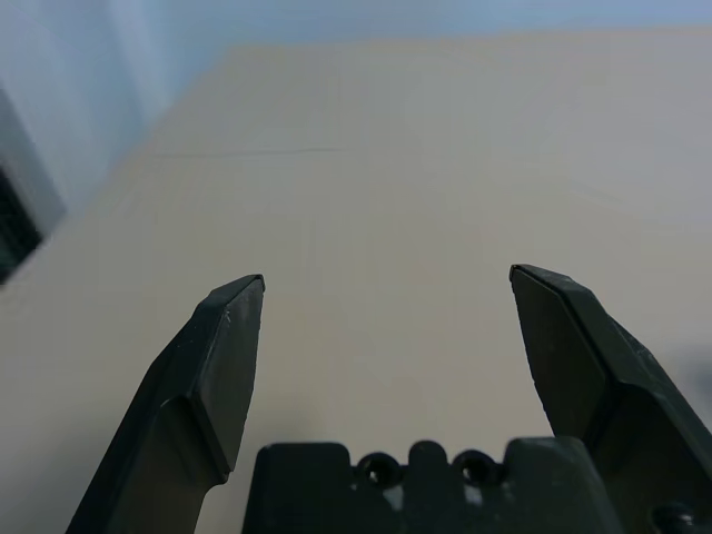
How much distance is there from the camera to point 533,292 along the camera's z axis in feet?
0.36

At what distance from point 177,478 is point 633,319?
0.27m

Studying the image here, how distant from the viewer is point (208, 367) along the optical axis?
0.278ft

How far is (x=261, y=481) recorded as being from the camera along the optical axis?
6.1 centimetres

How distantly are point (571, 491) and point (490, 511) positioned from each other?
1.1 centimetres

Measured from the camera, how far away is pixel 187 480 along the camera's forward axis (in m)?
0.08

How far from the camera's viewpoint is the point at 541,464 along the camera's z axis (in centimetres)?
6.1

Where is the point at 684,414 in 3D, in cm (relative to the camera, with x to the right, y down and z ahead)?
(5.1, 2.3, 6.8)

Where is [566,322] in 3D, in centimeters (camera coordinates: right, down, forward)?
(4.4, 1.1, 9.3)

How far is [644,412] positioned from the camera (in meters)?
0.07

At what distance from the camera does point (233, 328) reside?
100 millimetres

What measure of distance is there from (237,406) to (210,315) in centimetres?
2.1

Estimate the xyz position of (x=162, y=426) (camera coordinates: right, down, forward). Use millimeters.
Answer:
(-34, 28, 76)

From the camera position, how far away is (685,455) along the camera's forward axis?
0.213 feet

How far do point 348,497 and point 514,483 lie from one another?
0.074 feet

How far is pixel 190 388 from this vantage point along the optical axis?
0.08 m

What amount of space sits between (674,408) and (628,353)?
0.01m
